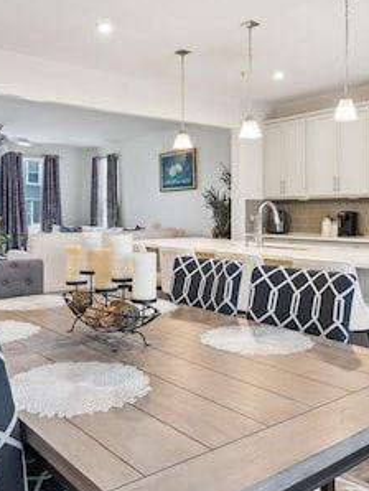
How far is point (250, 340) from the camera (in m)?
1.789
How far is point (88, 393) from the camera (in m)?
1.303
